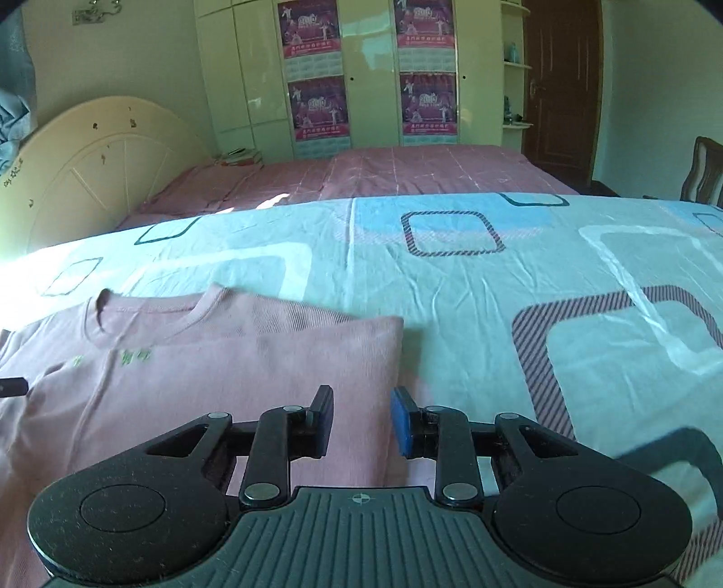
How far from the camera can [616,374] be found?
0.641ft

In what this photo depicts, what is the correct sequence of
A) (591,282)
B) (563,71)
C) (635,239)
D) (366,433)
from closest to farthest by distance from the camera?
1. (366,433)
2. (591,282)
3. (635,239)
4. (563,71)

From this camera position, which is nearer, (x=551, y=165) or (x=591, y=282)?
(x=591, y=282)

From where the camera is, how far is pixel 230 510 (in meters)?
0.052

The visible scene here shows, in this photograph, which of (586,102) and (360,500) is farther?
(586,102)

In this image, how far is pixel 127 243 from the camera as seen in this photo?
453mm

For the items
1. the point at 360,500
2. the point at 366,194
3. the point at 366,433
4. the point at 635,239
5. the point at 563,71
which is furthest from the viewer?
the point at 563,71

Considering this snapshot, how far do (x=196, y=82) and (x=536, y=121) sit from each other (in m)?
2.720

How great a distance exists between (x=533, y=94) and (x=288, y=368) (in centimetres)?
310.1

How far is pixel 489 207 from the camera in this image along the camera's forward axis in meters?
0.414

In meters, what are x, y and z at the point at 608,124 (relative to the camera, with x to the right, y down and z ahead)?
(2.309, -1.767, 2.162)

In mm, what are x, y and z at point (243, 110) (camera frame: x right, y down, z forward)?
(-847, -1443, 1991)

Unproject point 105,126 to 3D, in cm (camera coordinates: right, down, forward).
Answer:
(-113.3, -82.0, 99.0)

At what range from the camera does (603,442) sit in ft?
0.526

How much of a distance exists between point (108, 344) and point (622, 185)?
341.8 cm

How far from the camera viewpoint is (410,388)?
0.214m

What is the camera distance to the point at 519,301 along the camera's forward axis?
0.268 m

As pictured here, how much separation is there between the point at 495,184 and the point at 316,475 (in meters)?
1.177

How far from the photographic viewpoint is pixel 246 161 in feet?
6.610

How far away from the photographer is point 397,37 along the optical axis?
1.657 metres

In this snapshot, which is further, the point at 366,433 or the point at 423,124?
the point at 423,124

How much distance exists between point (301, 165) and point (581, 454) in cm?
186.9

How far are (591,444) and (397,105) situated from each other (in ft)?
7.695
